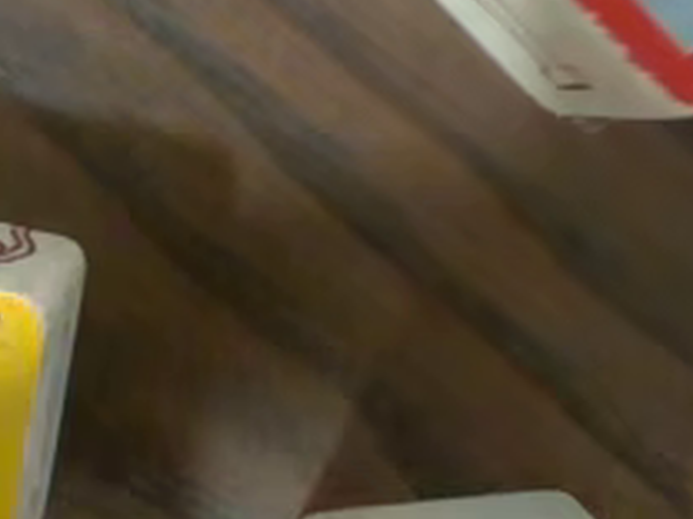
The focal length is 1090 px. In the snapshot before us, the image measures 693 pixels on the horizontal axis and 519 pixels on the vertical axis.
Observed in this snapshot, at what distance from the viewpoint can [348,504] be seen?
110 mm

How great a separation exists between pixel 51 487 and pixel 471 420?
4.2 centimetres

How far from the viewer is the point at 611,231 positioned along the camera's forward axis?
109mm

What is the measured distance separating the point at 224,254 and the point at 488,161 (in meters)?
0.027

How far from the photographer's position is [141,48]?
0.330 feet

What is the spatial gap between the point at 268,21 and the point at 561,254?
3.7 centimetres

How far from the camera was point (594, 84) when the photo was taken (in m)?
0.086

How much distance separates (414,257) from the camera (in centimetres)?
10.7

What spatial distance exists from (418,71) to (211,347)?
0.109 feet

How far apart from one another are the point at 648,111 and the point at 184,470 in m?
0.056

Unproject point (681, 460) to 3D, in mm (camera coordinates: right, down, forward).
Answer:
(36, 21, 114)

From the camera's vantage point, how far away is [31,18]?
0.326ft

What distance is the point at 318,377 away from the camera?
0.107 meters

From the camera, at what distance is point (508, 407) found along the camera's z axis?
0.110m

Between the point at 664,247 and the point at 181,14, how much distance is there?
5.3cm

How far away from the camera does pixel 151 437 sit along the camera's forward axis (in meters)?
0.106

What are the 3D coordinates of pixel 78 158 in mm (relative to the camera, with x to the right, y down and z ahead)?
(-25, -9, 102)

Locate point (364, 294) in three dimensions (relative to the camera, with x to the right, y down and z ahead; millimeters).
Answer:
(2, 4, 107)
